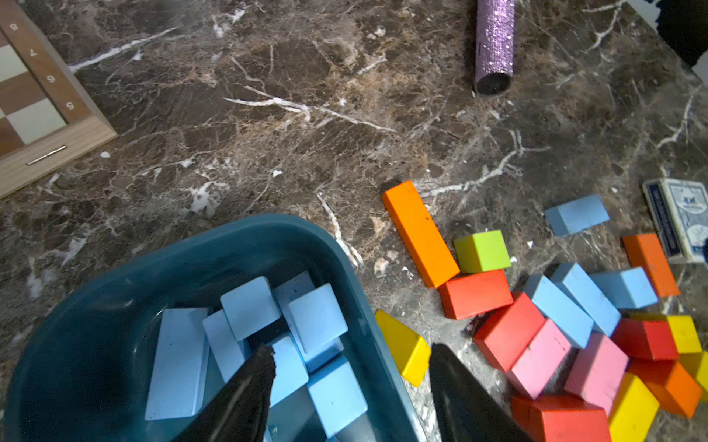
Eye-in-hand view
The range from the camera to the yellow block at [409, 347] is 18.0 centimetres.
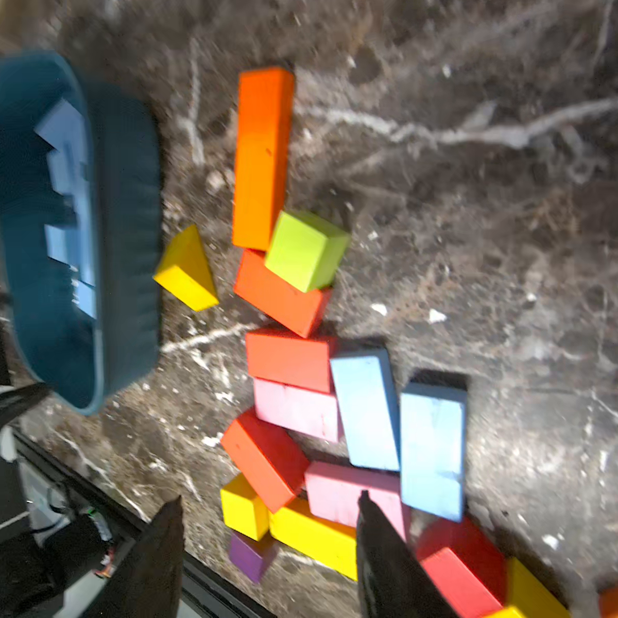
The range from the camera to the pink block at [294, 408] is 22.0 centimetres.
